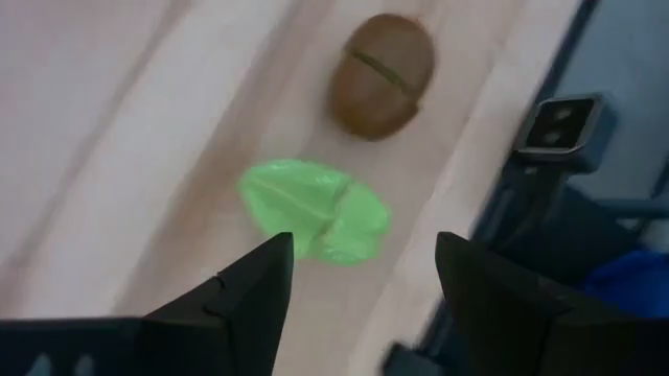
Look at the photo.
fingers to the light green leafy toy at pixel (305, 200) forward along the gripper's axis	5.7 centimeters
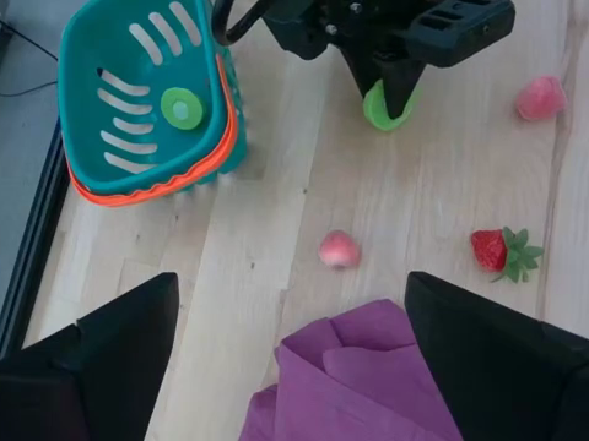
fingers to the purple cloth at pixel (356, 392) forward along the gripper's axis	10.5 centimeters
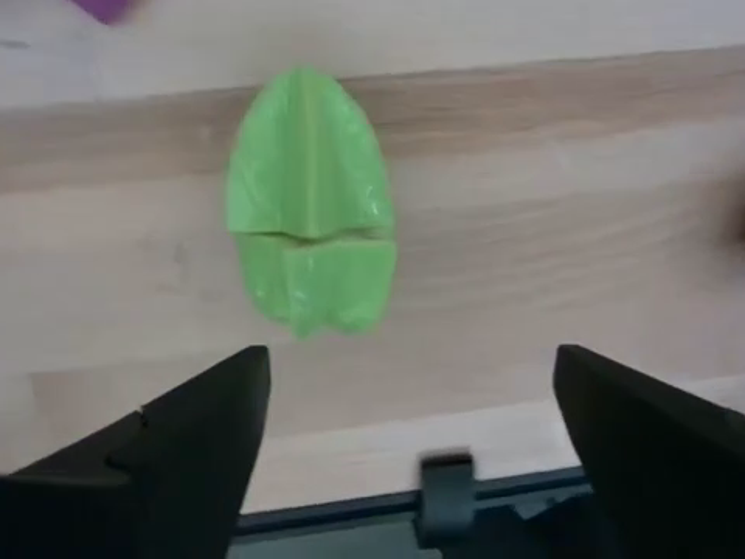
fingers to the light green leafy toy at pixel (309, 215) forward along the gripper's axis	3.5 centimeters
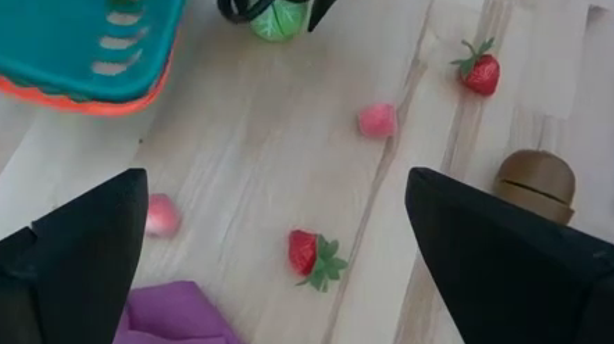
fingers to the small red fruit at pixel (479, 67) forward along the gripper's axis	26.9 centimeters
